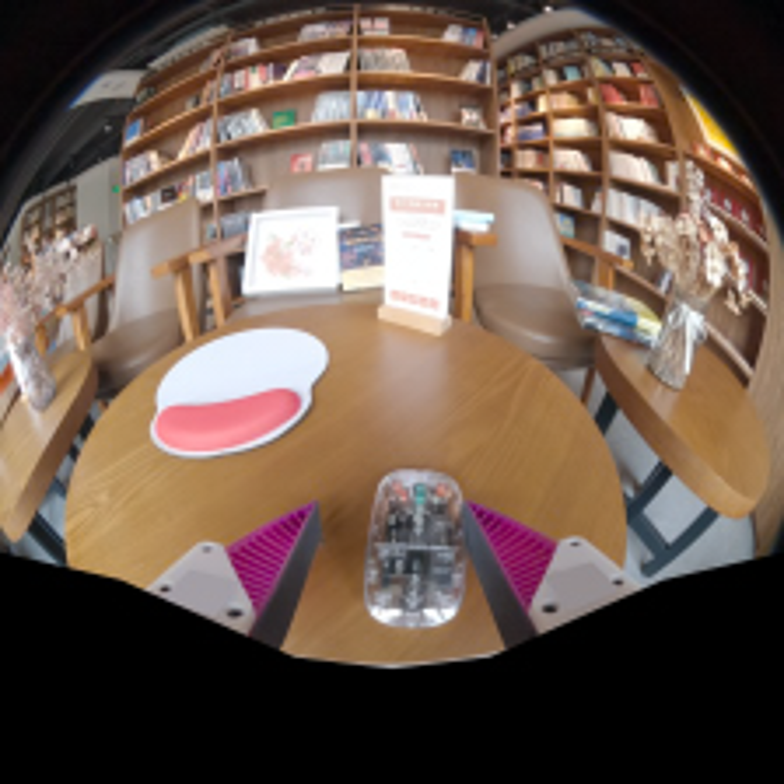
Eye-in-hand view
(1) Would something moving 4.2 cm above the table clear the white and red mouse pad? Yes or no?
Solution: Yes.
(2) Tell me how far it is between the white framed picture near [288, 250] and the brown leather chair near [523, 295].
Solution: 76.0 cm.
